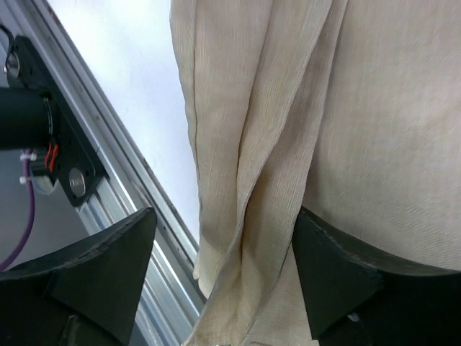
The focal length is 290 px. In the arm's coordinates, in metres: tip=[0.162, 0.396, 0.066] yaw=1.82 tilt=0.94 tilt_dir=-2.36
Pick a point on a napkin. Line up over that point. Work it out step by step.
Napkin: at (274, 130)
Where the gripper would land: (225, 210)
Offset right in the image ≈ 0.028 m
Offset up in the image ≈ 0.041 m
Image right, in the arm's axes = (cos(yaw), sin(yaw)) = (cos(1.82), sin(1.82)) = (-0.247, 0.969)
Image up, in the arm's axes = (-sin(yaw), cos(yaw)) = (-0.969, -0.247)
Move = offset right * image right + offset up * image up = 0.028 * (-0.247, 0.969) + 0.041 * (-0.969, -0.247) = (-0.047, 0.017) m
Target = tip + move = (0.162, 0.396) + (-0.047, 0.017) = (0.115, 0.413) m
Length of the move = sqrt((-0.047)^2 + 0.017^2) = 0.050 m
Lined up to begin with (within 0.02 m)? 0.050 >= 0.02, so no
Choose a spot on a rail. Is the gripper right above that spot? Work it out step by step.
Rail: at (115, 194)
Where the gripper would land: (225, 210)
Offset right in the image ≈ -0.150 m
Offset up in the image ≈ -0.009 m, after correcting for the viewing angle (in raw pixels, the point is above the landing spot)
Image right, in the arm's axes = (cos(yaw), sin(yaw)) = (cos(1.82), sin(1.82)) = (-0.247, 0.969)
Image up, in the arm's axes = (-sin(yaw), cos(yaw)) = (-0.969, -0.247)
Move = offset right * image right + offset up * image up = -0.150 * (-0.247, 0.969) + (-0.009) * (-0.969, -0.247) = (0.046, -0.143) m
Target = tip + move = (0.162, 0.396) + (0.046, -0.143) = (0.208, 0.253) m
Length of the move = sqrt(0.046^2 + (-0.143)^2) = 0.150 m
Lined up (within 0.02 m)? 0.150 >= 0.02, so no
